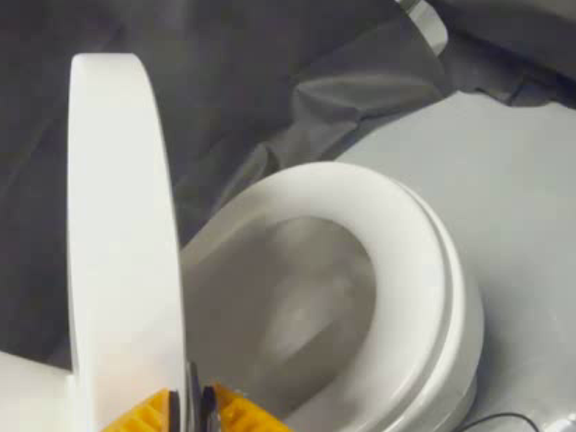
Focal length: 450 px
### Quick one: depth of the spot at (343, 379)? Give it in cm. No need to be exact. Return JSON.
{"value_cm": 30}

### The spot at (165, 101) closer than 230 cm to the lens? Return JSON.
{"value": true}

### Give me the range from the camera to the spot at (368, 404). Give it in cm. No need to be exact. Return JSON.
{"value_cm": 28}

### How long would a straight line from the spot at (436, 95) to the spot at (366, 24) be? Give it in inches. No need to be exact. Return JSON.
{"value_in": 11}

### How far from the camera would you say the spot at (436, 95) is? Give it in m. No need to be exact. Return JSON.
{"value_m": 1.09}

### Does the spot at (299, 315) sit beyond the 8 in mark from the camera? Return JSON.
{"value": true}

